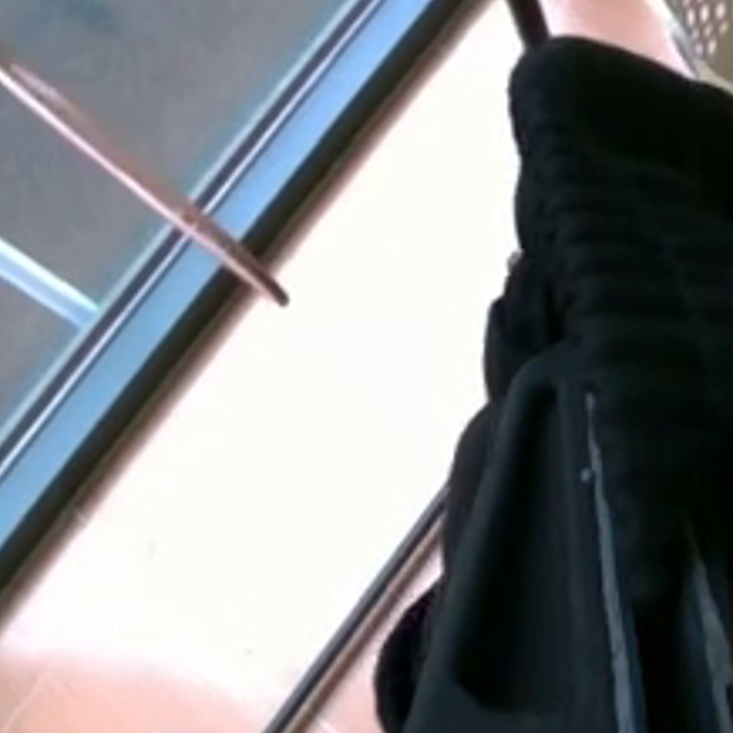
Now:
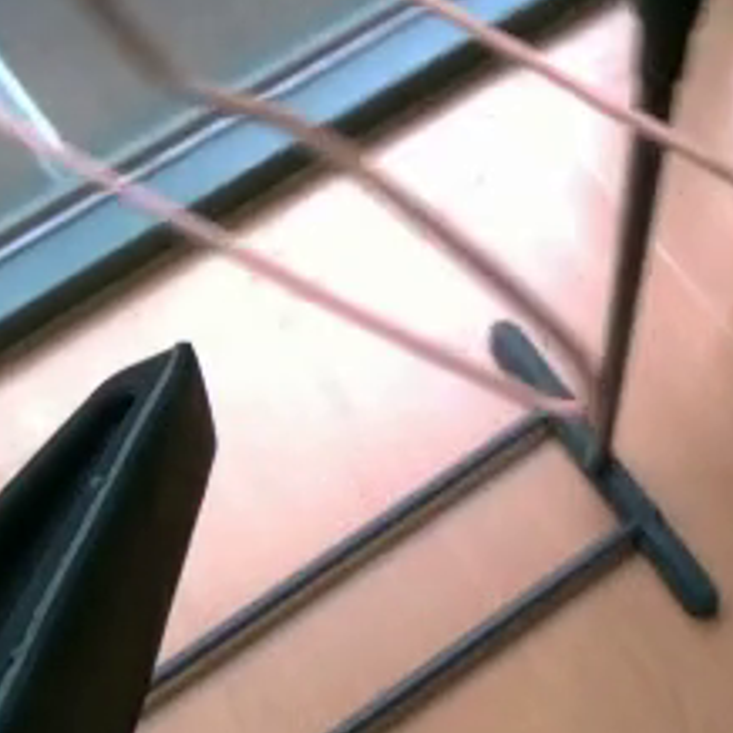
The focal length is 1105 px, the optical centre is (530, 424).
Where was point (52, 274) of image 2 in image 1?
[130, 362]
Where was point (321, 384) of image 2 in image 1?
[379, 371]
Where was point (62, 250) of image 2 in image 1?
[131, 340]
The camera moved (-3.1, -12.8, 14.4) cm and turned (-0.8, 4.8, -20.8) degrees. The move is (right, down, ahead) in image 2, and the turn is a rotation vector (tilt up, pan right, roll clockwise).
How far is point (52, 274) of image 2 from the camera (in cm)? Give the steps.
Match in image 1: (130, 362)
Lens distortion: small
Without the rotation = (130, 362) rotated by (0.8, -4.8, 20.8) degrees = (76, 185)
Shift in y = 185 - 274 = -89 px
Pixels from centre = 185 - 424 = -239 px
Depth = (focal length * move down - pixels from centre * move ahead) / shift = (1105 * (-12.8) - (-239) * 14.4) / (-89) = (-14144 - (-3441.6)) / (-89) = -10702.4 / (-89) = 120.3 cm
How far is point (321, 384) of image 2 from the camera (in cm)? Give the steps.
Match in image 1: (379, 371)
Lens distortion: small
Without the rotation = (379, 371) rotated by (0.8, -4.8, 20.8) degrees = (317, 287)
Shift in y = 287 - 384 = -97 px
Pixels from centre = 287 - 424 = -137 px
Depth = (focal length * move down - pixels from centre * move ahead) / shift = (1105 * (-12.8) - (-137) * 14.4) / (-97) = (-14144 - (-1972.8)) / (-97) = -12171.2 / (-97) = 125.5 cm
